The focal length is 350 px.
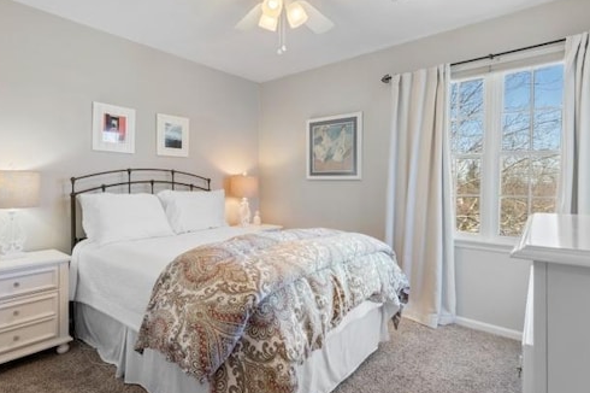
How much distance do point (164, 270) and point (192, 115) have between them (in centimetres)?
243

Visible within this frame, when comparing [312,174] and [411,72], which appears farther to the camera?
[312,174]

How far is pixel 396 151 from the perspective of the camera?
3474 millimetres

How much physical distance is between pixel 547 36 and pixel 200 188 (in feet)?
11.2

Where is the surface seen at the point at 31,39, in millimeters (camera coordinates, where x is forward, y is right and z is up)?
(2535, -2091, 1246)

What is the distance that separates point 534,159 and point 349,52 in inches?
77.0

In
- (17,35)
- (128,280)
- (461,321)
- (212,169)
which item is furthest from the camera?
(212,169)

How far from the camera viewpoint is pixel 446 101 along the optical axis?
3.15 metres

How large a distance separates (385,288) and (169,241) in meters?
1.60

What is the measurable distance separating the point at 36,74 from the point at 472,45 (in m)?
3.65

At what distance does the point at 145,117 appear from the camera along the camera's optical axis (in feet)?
11.0

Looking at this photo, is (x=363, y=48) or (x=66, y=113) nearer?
(x=66, y=113)

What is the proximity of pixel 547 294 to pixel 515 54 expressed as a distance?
9.33ft

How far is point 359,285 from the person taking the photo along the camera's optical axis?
7.17 ft

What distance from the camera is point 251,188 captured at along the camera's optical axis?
13.5 ft

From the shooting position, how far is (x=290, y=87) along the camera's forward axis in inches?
172

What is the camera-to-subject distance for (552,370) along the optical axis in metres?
0.74

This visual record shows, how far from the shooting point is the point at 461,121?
10.8 feet

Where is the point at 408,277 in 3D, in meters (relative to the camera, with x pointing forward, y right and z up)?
(3.36, 1.03, -0.75)

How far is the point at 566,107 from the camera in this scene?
269 centimetres

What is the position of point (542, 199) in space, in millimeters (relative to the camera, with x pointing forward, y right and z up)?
(2994, 1963, -18)

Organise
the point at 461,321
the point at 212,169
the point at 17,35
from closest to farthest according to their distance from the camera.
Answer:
the point at 17,35
the point at 461,321
the point at 212,169
